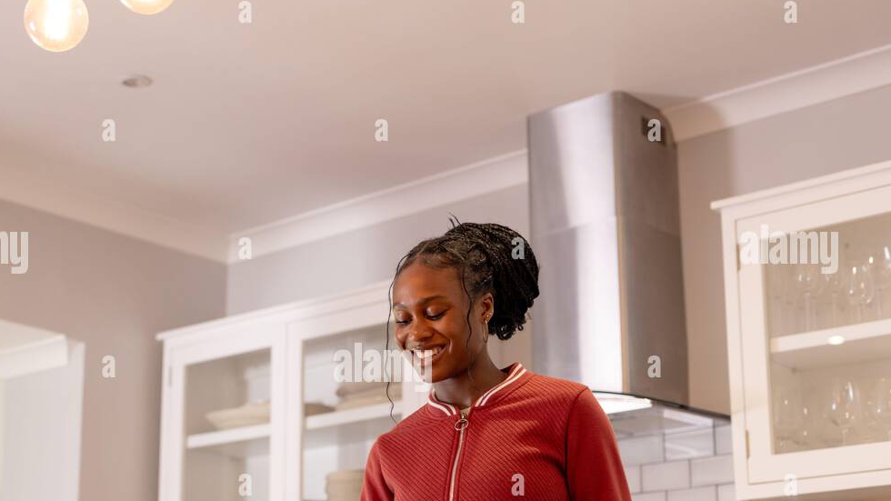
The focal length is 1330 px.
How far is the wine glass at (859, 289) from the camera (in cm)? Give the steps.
Endpoints: (859, 262), (862, 322)
True span ~ 13.4 cm
Apparent span = sqrt((862 - 859)**2 + (322 - 262)**2) = 60 px
Distance from the camera = focal length * true span / apparent span = 1330 * 13.4 / 60 = 297.0 cm
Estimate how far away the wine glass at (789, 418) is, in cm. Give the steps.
Endpoints: (786, 382), (790, 453)
True span ~ 15.9 cm
Apparent span = sqrt((790 - 786)**2 + (453 - 382)**2) = 71 px
Distance from the camera = focal length * true span / apparent span = 1330 * 15.9 / 71 = 297.8 cm
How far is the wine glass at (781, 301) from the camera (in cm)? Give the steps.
Endpoints: (781, 265), (783, 335)
True span ~ 16.1 cm
Apparent span = sqrt((783 - 781)**2 + (335 - 265)**2) = 70 px
Distance from the camera = focal length * true span / apparent span = 1330 * 16.1 / 70 = 305.9 cm
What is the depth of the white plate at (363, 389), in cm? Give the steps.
Endpoints: (335, 389), (400, 388)
True span ~ 18.5 cm
Apparent span = sqrt((400 - 335)**2 + (389 - 388)**2) = 65 px
Distance from the camera = focal length * true span / apparent span = 1330 * 18.5 / 65 = 378.5 cm
